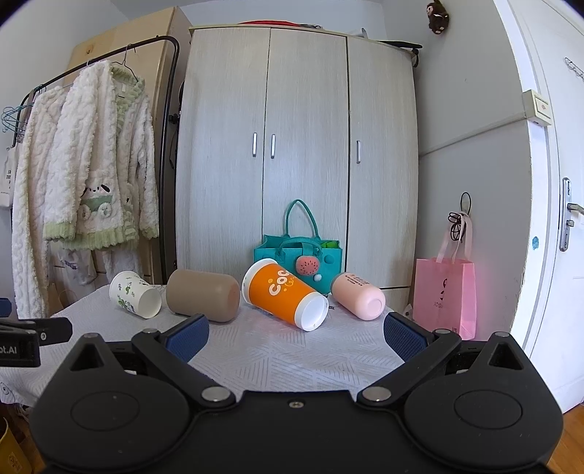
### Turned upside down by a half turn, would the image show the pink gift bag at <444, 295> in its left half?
Yes

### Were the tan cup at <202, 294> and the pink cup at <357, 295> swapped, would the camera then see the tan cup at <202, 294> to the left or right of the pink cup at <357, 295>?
Right

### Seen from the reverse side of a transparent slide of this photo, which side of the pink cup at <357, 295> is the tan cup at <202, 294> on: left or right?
Right

